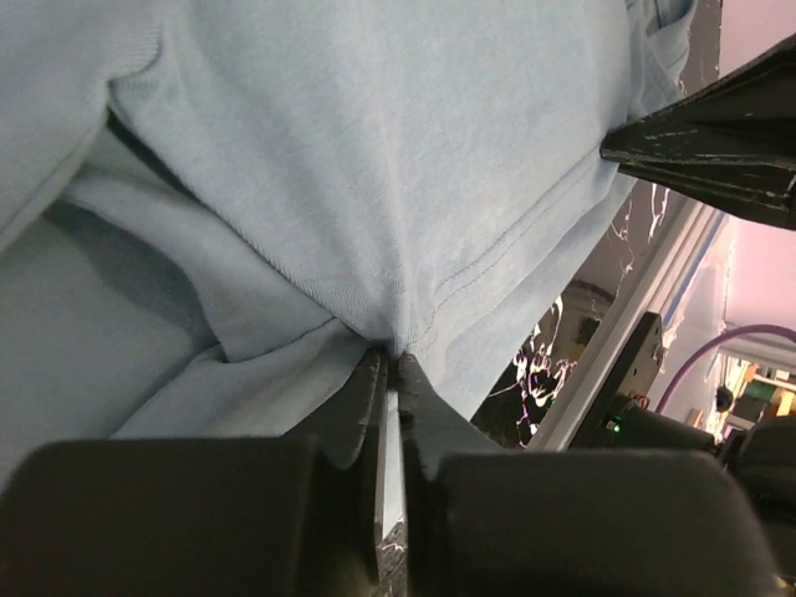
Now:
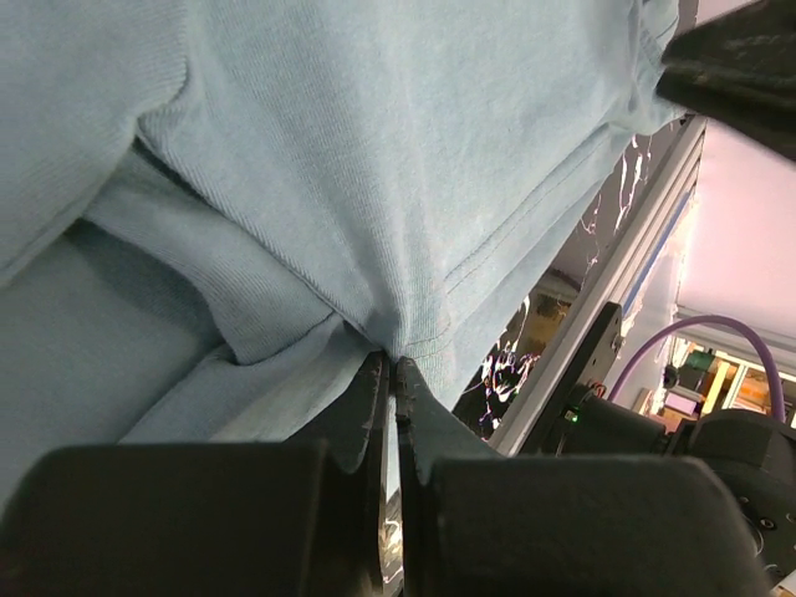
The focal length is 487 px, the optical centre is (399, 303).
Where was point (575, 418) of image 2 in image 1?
[617, 428]
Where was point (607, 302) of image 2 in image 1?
[646, 312]
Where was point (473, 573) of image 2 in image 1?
on the gripper
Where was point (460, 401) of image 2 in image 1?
[492, 401]
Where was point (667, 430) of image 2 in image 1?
[716, 440]
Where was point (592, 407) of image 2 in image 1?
[635, 417]
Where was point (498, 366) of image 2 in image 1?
[533, 368]
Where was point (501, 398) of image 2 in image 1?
[538, 402]
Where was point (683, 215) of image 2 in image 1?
[723, 226]
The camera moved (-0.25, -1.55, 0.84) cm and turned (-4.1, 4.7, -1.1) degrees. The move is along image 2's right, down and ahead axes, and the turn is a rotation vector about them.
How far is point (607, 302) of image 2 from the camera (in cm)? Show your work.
Match in image 1: (646, 312)
Lens distortion: small
With the camera's turn undone = (646, 312) rotated by (4.1, -4.7, 1.1) degrees = (598, 282)
Shift in y = 282 - 302 = -20 px
Pixels from centre = 282 - 303 = -21 px
Depth = (focal length * move down - pixels from centre * move ahead) / shift = (487 * (-1.55) - (-21) * 0.84) / (-20) = (-754.85 - (-17.64)) / (-20) = -737.21 / (-20) = 36.9 cm
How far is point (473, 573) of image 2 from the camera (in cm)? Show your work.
Match in image 1: it moves with the camera, so can't triangulate
Depth ≈ 2.9 cm
